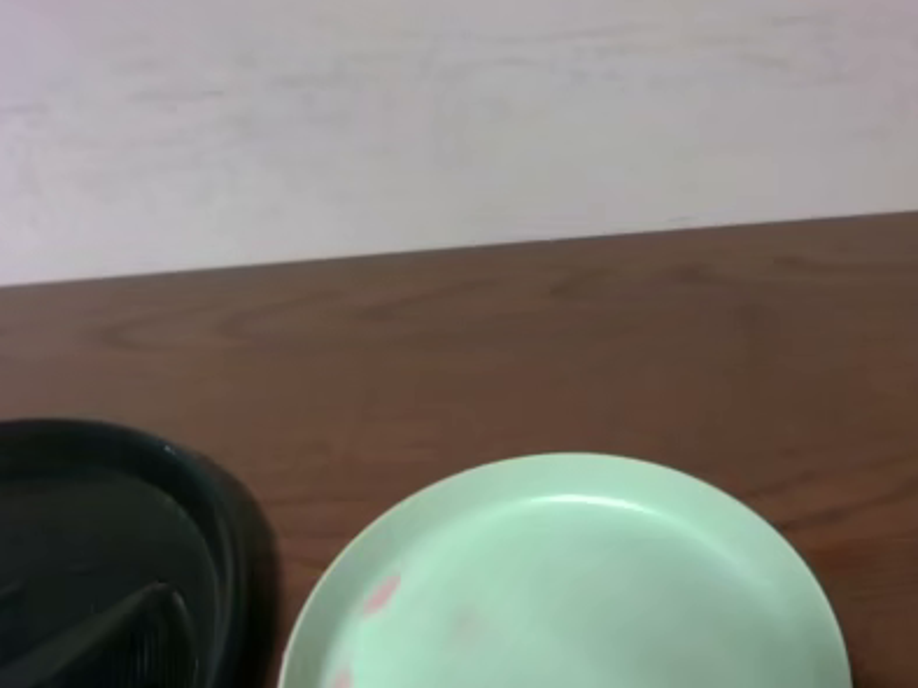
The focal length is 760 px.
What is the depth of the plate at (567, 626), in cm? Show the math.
True size ≈ 18.9 cm
Edges: (299, 618), (835, 618)
Size in pixels = 835 - 299 = 536 px
Distance from the camera = focal length · true size / size in pixels = 760 · 18.9 / 536 = 26.8 cm
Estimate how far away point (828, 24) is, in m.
0.536
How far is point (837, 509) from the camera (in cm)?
33.6
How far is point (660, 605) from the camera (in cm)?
28.8
